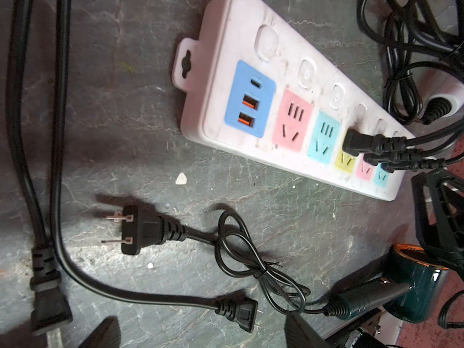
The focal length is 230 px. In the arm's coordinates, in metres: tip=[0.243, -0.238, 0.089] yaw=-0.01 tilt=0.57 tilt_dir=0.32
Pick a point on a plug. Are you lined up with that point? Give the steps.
Plug: at (147, 228)
Where the gripper would land: (145, 246)
Gap right in the picture ≈ -0.001 m
Gap up in the picture ≈ 0.019 m
Picture right, in the arm's axes = (cos(yaw), sin(yaw)) = (cos(-0.01), sin(-0.01)) = (1.000, -0.010)
Picture up, in the arm's axes = (-sin(yaw), cos(yaw)) = (0.010, 1.000)
Move = gap right × picture right + gap up × picture up = -0.001 × (1.000, -0.010) + 0.019 × (0.010, 1.000) = (-0.001, 0.019) m
New position = tip + move = (0.243, -0.238) + (-0.001, 0.019) = (0.242, -0.219) m
Length of the move = √((-0.001)² + 0.019²) = 0.019 m
Lined up (within 0.02 m)? 0.019 < 0.02, so yes
